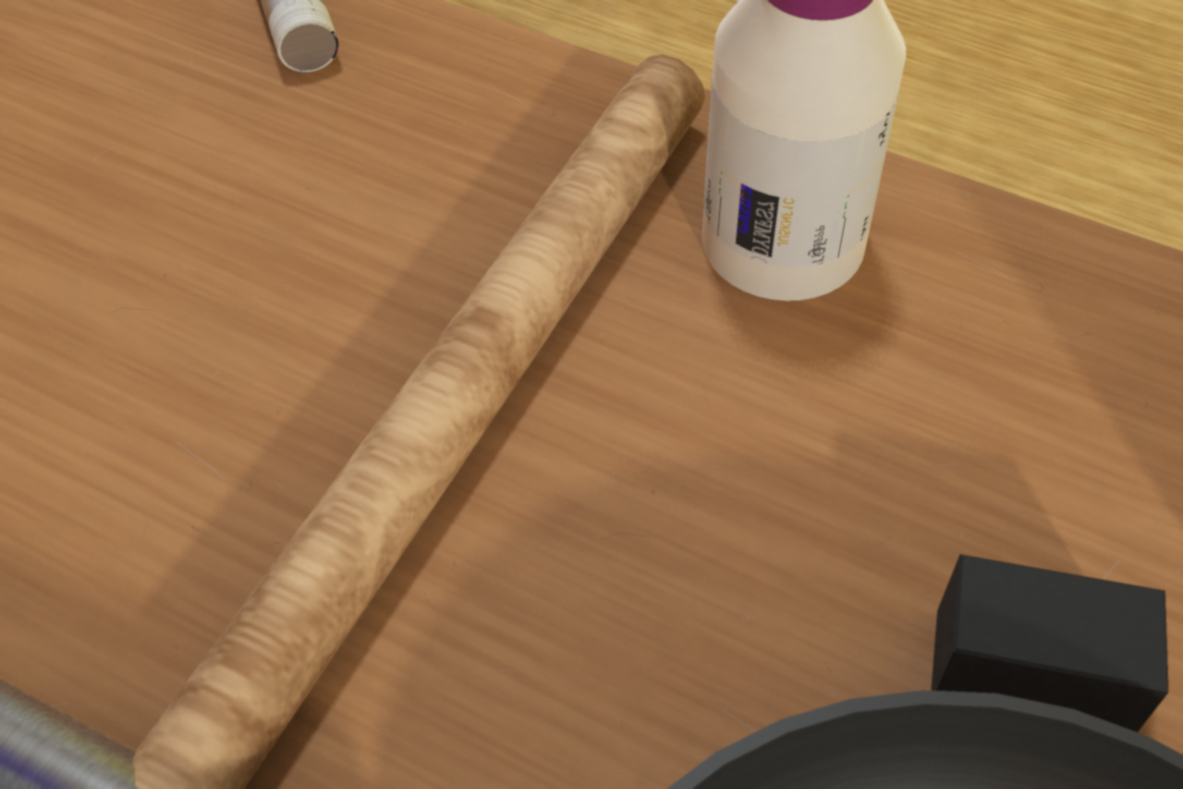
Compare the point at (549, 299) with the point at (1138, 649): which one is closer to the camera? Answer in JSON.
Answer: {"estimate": "point at (1138, 649)"}
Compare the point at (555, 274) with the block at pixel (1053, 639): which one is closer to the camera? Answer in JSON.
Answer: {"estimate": "block at pixel (1053, 639)"}
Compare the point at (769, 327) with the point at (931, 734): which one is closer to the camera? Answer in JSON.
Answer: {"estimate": "point at (931, 734)"}
